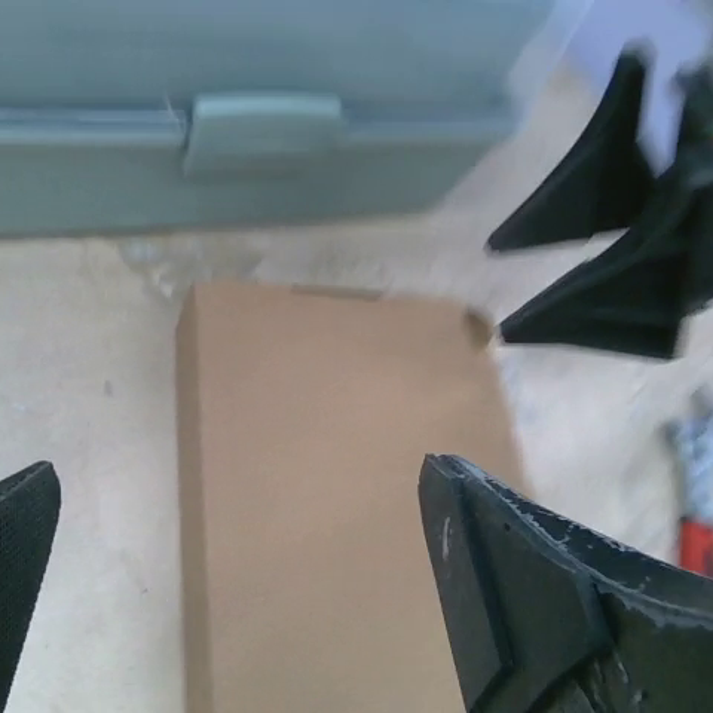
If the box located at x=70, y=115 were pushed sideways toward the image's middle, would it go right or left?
right
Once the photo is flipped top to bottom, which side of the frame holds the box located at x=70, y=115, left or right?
left
